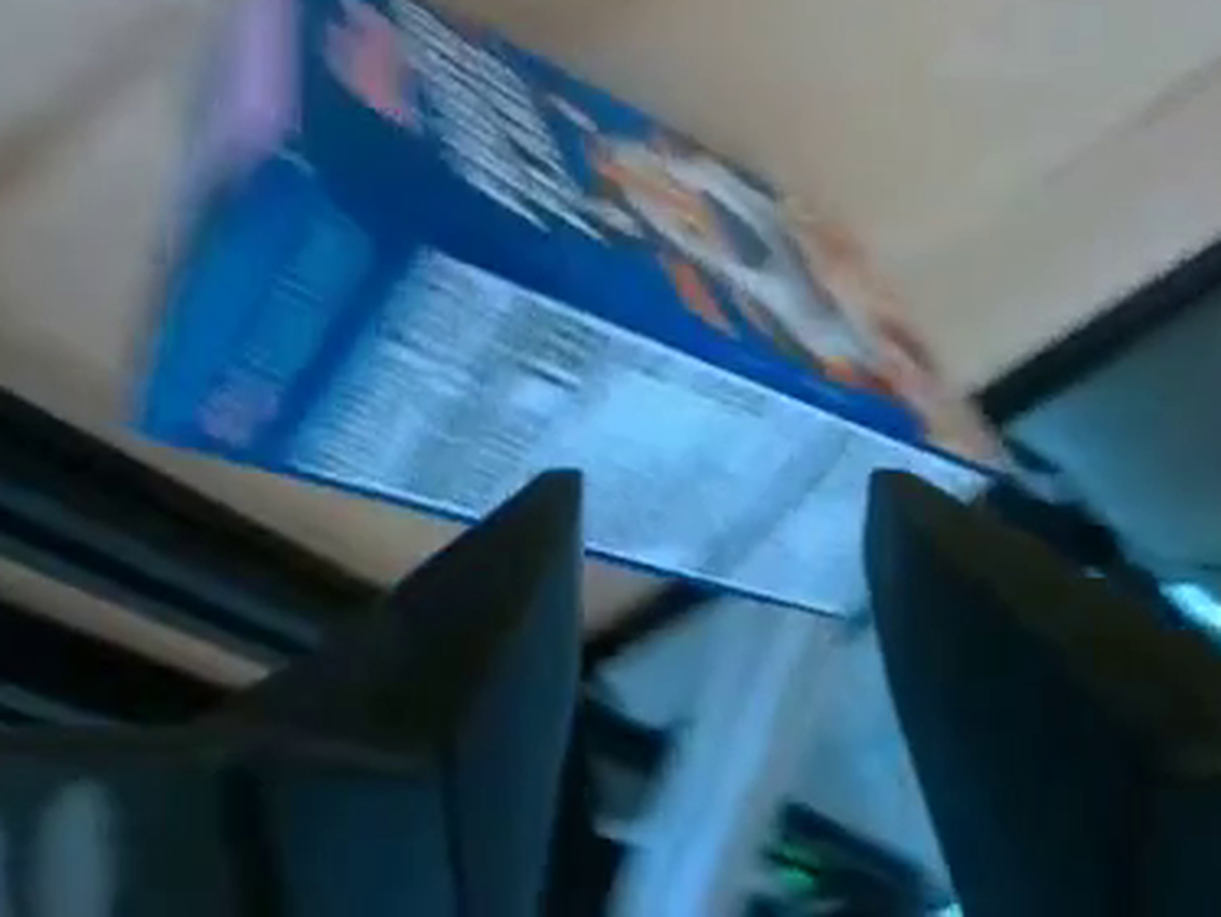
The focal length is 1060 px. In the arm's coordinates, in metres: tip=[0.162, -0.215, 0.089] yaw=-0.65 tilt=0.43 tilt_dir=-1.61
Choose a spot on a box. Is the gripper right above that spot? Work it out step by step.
Box: at (540, 301)
Spot straight below the gripper: (661, 335)
Gap right in the image ≈ -0.016 m
Gap up in the image ≈ 0.011 m
Image right, in the arm's axes = (cos(yaw), sin(yaw)) = (cos(-0.65), sin(-0.65)) = (0.796, -0.605)
Image up, in the arm's axes = (-sin(yaw), cos(yaw)) = (0.605, 0.796)
Move = gap right × image right + gap up × image up = -0.016 × (0.796, -0.605) + 0.011 × (0.605, 0.796) = (-0.006, 0.018) m
Target = tip + move = (0.162, -0.215) + (-0.006, 0.018) = (0.156, -0.197) m
Length of the move = √((-0.006)² + 0.018²) = 0.019 m
Lined up (within 0.02 m)? 0.019 < 0.02, so yes
